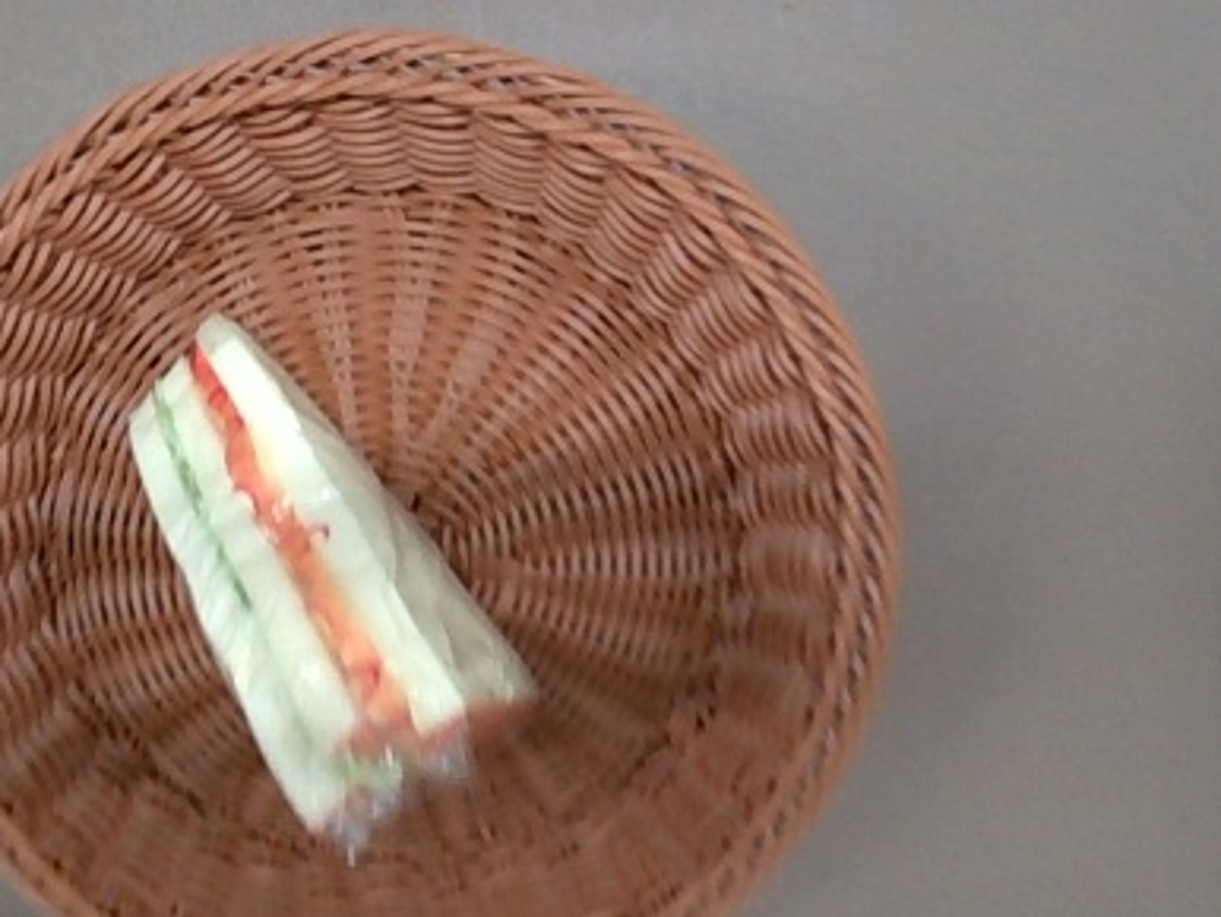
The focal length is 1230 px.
[request] In which direction, right or left, would the sandwich travel across the frame if it were taken away from the middle?
[a] right
[b] left
[reply] b
[request] Set down on a tray, which would leave more free space on it, the basket at pixel (x=577, y=349) or the sandwich?
[a] the basket
[b] the sandwich
[reply] b
[request] If this image were displayed mirrored, would the sandwich show up on the right or left half?
[a] left
[b] right
[reply] b
